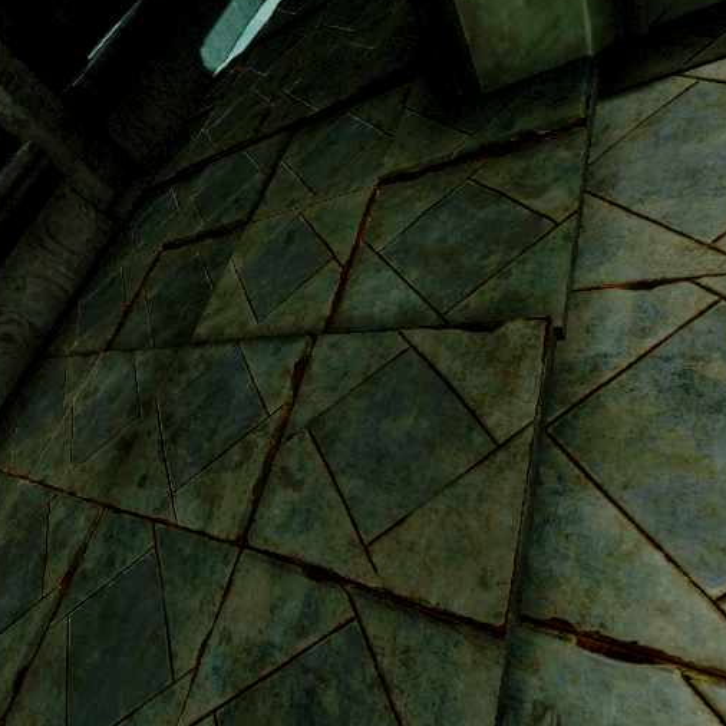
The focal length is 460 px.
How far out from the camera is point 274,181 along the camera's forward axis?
2602 millimetres

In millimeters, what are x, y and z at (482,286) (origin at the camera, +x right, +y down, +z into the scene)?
(366, -235, 1485)

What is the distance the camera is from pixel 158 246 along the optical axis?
2.98 meters

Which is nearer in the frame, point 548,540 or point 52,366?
point 548,540

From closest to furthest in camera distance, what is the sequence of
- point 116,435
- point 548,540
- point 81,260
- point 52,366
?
point 548,540, point 116,435, point 52,366, point 81,260

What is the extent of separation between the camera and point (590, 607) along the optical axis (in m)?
0.96

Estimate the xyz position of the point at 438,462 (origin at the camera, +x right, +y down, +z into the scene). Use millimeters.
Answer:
(189, 259, 1188)

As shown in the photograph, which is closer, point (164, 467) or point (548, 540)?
point (548, 540)

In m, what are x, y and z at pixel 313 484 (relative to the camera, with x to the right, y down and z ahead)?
(-0.15, 0.36, 1.34)

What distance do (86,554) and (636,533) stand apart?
183 centimetres

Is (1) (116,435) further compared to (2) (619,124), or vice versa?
(1) (116,435)

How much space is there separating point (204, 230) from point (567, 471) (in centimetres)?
234

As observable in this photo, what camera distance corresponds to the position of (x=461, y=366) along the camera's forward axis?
1.32 m

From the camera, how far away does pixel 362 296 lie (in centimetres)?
174

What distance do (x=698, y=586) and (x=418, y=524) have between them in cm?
55

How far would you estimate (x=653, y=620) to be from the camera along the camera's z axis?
35.5 inches

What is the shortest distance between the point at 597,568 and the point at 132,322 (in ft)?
8.41

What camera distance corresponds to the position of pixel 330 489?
1.30 metres

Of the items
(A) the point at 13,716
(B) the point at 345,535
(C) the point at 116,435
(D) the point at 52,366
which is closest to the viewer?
(B) the point at 345,535

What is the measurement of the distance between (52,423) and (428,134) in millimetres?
2411

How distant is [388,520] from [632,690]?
0.57m

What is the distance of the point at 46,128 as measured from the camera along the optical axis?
3145 mm

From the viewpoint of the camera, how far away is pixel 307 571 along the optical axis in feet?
3.90
